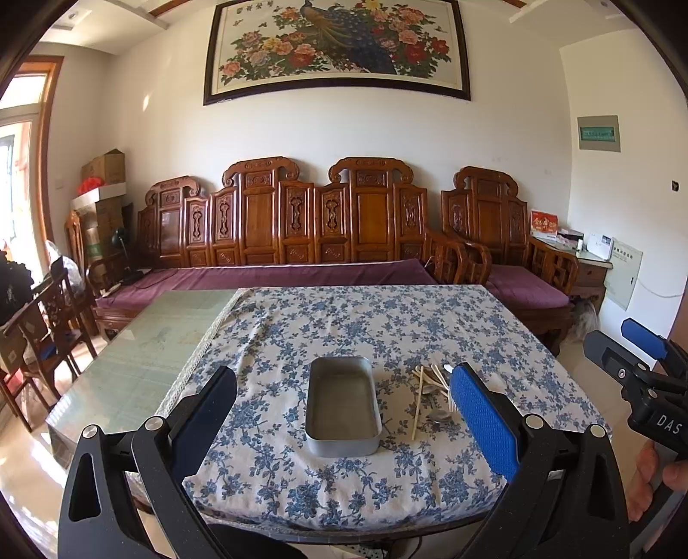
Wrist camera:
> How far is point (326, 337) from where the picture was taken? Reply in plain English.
70 cm from the camera.
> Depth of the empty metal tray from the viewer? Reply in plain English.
48 cm.
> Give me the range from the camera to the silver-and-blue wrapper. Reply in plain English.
There isn't a silver-and-blue wrapper in this view.
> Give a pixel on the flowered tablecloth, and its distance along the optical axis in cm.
(365, 327), 75 cm
